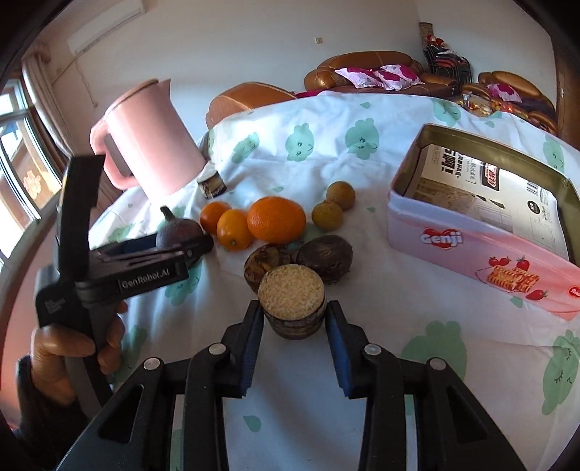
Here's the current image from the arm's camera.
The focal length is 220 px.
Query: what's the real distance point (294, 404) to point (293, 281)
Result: 7.3 cm
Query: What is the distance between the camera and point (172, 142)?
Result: 31.5 cm
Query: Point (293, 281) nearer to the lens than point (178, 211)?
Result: yes
